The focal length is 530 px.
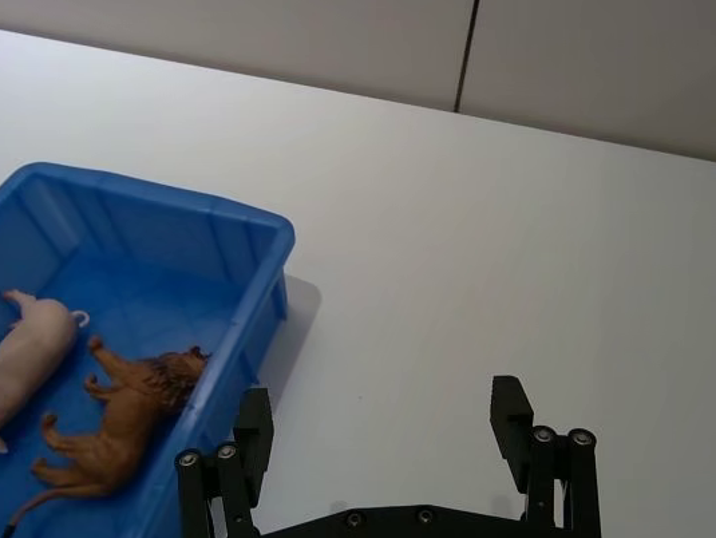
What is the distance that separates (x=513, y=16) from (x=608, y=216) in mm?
171

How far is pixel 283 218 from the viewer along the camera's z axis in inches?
11.82

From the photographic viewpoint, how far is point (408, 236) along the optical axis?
1.270 ft

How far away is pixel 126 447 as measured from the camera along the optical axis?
269 millimetres

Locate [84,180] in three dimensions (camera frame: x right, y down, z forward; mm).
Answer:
(-165, -54, 319)

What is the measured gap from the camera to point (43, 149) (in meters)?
0.441

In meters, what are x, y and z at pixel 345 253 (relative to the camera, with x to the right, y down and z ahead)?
(-0.008, -0.011, 0.377)

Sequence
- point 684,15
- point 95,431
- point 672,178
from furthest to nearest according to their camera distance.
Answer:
point 672,178
point 684,15
point 95,431

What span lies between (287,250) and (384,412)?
0.110 m

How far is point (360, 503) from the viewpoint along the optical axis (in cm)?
27.9

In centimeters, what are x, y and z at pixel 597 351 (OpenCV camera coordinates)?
(15.2, 5.2, 33.1)

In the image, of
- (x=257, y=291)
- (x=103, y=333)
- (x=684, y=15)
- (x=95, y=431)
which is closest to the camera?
(x=257, y=291)

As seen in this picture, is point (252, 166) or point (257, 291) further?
point (252, 166)

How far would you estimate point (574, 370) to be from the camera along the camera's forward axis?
32.3 cm

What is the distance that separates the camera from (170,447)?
0.226m

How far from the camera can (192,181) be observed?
0.420m

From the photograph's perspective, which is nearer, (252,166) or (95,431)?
(95,431)

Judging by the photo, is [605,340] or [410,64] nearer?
[605,340]

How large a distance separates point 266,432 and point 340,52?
0.396 meters

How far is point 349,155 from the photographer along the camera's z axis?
0.437 m

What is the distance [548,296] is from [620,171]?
0.147m

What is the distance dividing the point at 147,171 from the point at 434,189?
0.755 feet
